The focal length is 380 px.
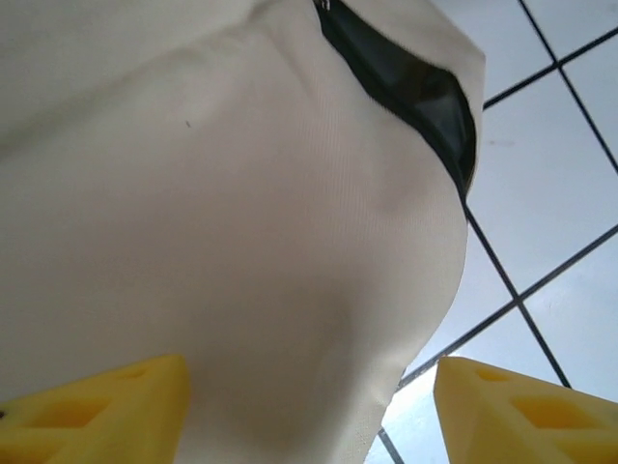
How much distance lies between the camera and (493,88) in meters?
0.214

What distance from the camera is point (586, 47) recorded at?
0.748ft

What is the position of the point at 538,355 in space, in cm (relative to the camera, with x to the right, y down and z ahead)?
(12.4, 6.5, 20.3)

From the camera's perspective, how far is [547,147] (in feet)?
0.711

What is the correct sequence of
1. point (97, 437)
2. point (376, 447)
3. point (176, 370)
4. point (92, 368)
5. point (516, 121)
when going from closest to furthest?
point (97, 437)
point (176, 370)
point (92, 368)
point (376, 447)
point (516, 121)

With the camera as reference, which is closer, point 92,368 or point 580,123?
point 92,368

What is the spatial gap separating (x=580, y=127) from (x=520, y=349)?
0.440 ft

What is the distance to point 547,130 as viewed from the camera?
218 mm

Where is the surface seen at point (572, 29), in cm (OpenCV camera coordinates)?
(15.9, -12.3, 22.7)

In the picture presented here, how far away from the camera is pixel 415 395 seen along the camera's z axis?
0.189 meters

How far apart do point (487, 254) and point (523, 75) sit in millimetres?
107

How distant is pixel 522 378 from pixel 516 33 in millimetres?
219

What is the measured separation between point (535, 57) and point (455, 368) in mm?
216

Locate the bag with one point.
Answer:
(223, 222)

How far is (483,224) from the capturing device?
0.205 meters

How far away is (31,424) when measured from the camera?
0.207ft

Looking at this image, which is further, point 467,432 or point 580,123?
point 580,123

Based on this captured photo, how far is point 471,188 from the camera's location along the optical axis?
8.12 inches
